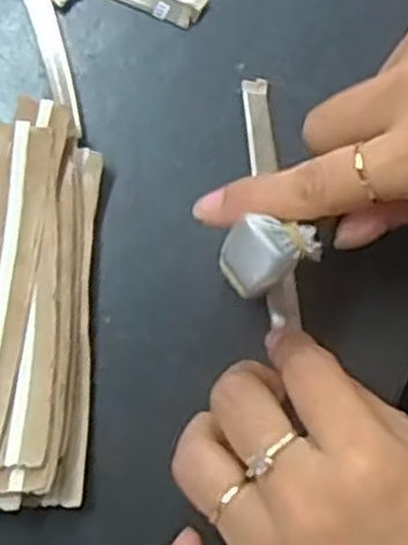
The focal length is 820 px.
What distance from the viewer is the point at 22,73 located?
32.8cm

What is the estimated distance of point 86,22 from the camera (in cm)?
33.1

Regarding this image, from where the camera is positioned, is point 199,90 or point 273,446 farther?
point 199,90

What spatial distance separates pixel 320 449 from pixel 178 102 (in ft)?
0.491

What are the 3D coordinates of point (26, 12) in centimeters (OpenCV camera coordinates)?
(-7.4, -10.8, 32.9)

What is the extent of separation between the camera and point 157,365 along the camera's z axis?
1.034 feet

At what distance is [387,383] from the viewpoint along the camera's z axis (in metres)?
0.316

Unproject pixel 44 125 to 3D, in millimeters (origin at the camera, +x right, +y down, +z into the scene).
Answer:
(-61, -56, 305)

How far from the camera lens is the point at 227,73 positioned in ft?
1.078

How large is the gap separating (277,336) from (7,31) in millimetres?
166

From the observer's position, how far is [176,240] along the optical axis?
0.319 metres

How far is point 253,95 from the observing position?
0.323m

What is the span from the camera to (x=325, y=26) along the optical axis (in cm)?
33.5

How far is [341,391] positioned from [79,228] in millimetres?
116

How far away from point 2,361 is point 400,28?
8.21 inches

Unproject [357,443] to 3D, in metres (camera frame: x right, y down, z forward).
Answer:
(0.045, 0.049, 0.246)

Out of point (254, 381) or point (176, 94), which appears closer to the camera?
point (254, 381)

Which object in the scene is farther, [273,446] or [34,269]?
[34,269]

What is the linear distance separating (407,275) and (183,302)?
0.281ft

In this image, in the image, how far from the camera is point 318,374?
26.6 centimetres

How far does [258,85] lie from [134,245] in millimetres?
81
